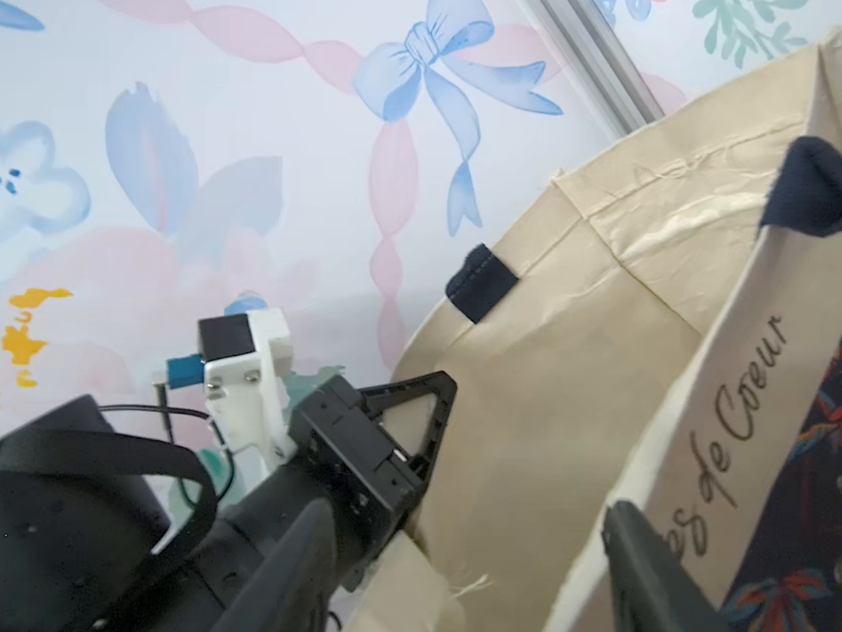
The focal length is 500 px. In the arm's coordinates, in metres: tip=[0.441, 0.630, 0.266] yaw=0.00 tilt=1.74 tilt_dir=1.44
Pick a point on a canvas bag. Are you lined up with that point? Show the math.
Canvas bag: pixel (625, 255)
Where the gripper would land if lowered vertically: (554, 601)
Error right in the picture ~ 0.058 m
Error up in the picture ~ 0.191 m
Picture right, in the arm's axes = (cos(yaw), sin(yaw)) = (cos(0.00), sin(0.00)) = (1.000, 0.000)
Picture up, in the arm's axes = (-sin(yaw), cos(yaw)) = (0.000, 1.000)
Move = error right * picture right + error up * picture up = 0.058 * (1.000, 0.000) + 0.191 * (0.000, 1.000) = (0.058, 0.191) m
Goal = tip + move = (0.441, 0.630) + (0.058, 0.191) = (0.499, 0.821) m
Length of the move = sqrt(0.058**2 + 0.191**2) = 0.200 m
Lined up (within 0.02 m)? 0.200 >= 0.02, so no
